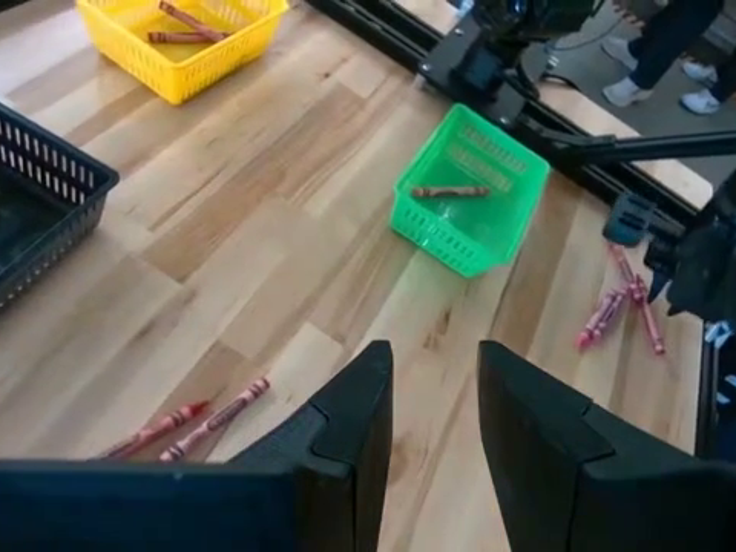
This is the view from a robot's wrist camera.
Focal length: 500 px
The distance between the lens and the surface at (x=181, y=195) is 40.5 centimetres.
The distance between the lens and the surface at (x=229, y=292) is 37.7 centimetres.
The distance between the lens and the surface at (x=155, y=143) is 42.2 centimetres.
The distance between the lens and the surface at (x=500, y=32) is 50.6 centimetres.
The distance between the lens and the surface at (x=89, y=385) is 31.6 centimetres.
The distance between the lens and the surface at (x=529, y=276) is 48.3 centimetres.
